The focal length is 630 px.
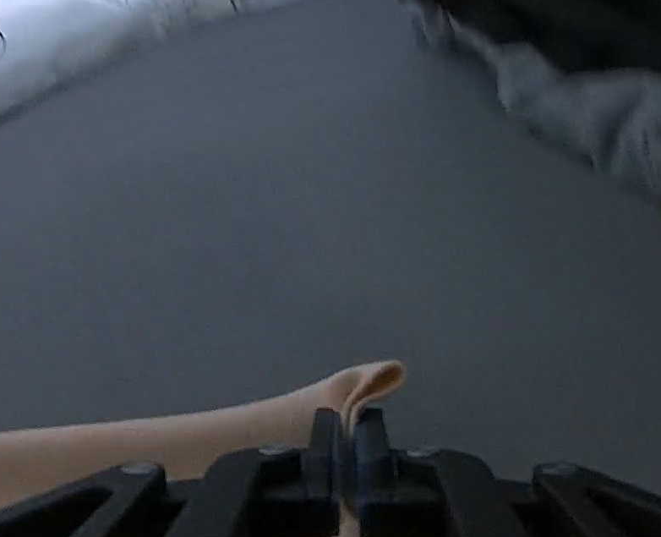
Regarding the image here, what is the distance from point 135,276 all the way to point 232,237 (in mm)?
46

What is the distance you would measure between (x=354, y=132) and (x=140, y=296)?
0.417ft

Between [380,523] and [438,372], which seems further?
[438,372]

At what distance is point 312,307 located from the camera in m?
0.234

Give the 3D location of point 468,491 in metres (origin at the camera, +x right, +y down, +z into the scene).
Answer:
(0.018, 0.029, 0.078)

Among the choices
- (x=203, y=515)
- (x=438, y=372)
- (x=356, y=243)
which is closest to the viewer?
(x=203, y=515)

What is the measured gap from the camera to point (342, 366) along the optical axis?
0.701 ft

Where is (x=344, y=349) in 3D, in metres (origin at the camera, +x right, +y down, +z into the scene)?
(0.005, 0.028, 0.219)

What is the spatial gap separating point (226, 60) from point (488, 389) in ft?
0.891

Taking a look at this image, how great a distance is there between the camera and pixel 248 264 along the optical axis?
10.06 inches

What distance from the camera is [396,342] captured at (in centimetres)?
21.6

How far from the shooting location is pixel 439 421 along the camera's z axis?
193mm

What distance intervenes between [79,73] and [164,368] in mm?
273

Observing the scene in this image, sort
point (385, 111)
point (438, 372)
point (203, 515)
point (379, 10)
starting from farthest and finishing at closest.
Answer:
point (379, 10) > point (385, 111) > point (438, 372) > point (203, 515)

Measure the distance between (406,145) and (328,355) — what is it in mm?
115

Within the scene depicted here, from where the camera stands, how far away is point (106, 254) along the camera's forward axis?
0.910 ft

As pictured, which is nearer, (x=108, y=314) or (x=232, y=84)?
(x=108, y=314)

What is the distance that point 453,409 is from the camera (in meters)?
0.194

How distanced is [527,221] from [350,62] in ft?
0.518

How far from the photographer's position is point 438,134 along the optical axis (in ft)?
0.935

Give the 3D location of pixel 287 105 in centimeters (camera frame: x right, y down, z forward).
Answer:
(-2.3, -8.6, 32.5)

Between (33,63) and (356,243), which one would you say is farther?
(33,63)

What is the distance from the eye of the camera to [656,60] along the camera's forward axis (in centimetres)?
21.3
